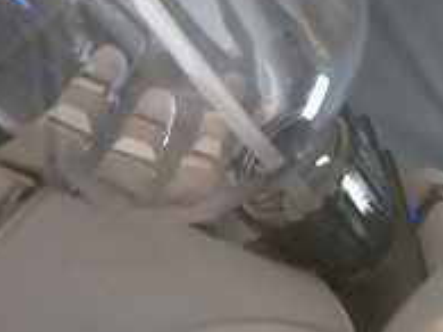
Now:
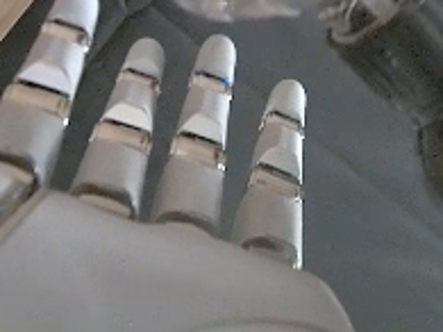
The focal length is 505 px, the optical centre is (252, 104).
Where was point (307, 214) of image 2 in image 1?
hidden
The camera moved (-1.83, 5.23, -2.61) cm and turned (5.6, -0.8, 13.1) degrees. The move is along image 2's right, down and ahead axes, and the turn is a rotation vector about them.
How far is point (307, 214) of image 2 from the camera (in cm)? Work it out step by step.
In image 1: hidden, so can't triangulate
Depth by eye ≈ 76.8 cm
